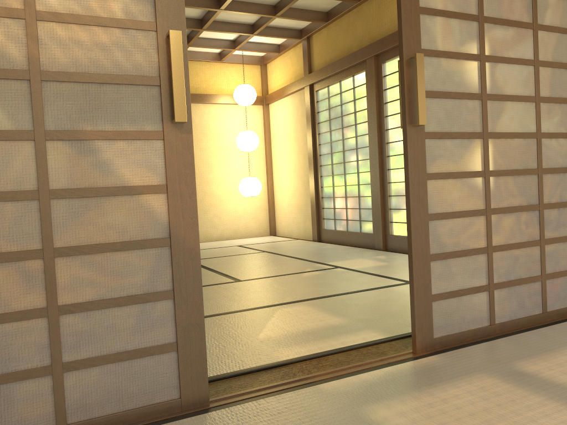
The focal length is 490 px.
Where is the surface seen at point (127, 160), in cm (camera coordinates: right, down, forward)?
(-51, -17, 161)

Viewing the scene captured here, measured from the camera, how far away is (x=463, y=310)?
89.3 inches

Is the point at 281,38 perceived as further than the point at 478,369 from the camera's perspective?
Yes

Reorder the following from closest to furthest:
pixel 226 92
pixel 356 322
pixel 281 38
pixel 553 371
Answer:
pixel 553 371 < pixel 356 322 < pixel 281 38 < pixel 226 92

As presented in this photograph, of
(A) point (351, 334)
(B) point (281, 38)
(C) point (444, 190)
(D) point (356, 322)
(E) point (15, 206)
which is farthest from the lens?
(B) point (281, 38)

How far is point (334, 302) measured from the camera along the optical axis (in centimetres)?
317

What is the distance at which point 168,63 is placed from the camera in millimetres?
1650

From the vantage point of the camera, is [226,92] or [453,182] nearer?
[453,182]

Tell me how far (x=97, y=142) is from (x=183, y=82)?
0.34 m

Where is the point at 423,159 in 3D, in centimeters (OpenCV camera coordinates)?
(61, -23, 214)

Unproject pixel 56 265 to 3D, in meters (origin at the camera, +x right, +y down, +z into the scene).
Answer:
(-0.70, 0.16, 1.52)

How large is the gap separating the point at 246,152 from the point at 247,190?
3.16 feet

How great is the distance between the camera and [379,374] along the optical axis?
1.92m

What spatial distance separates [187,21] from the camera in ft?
20.7

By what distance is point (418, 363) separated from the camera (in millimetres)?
2021

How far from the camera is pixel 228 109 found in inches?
318

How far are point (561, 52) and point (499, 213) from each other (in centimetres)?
94

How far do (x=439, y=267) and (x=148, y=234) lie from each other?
129 centimetres

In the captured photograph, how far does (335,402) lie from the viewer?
1692 millimetres

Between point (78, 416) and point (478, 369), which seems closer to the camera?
point (78, 416)

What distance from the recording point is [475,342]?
2.24m

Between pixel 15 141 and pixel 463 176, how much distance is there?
1.80m

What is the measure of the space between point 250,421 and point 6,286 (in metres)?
0.86
